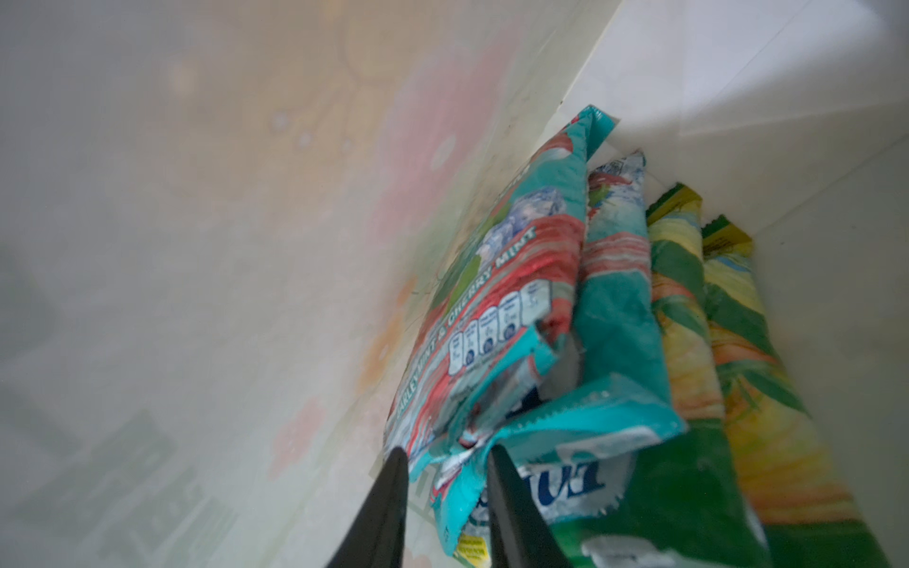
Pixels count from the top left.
Q: How far left or right of the fingertips is the teal snack packet seen at (497, 276)?
A: 1.6 cm right
Q: How far ahead of the fingertips is the teal snack packet seen at (497, 276), measured along the gripper's pointing direction?
A: 3.5 cm
